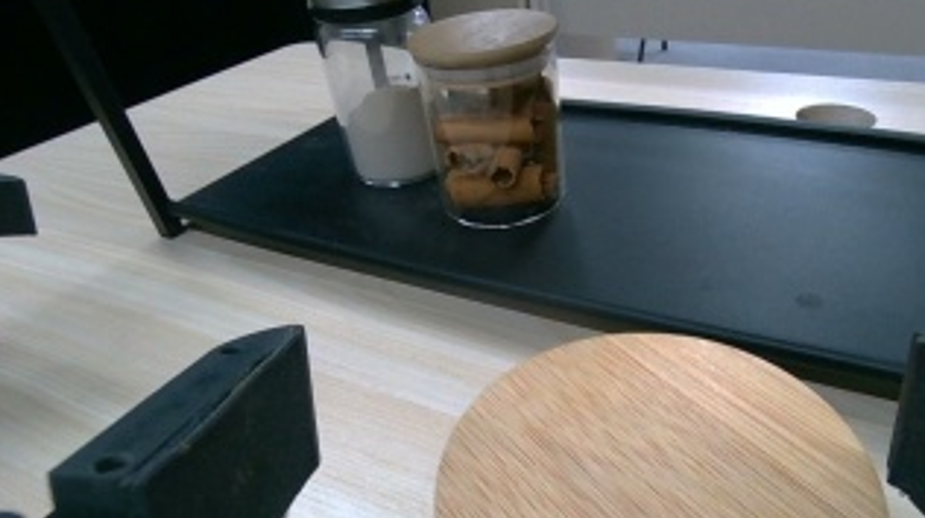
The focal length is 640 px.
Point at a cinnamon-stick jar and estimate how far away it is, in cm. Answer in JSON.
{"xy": [484, 51], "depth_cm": 27.4}
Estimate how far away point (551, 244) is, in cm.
31.8
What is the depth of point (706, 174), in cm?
36.6
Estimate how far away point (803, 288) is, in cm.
27.6
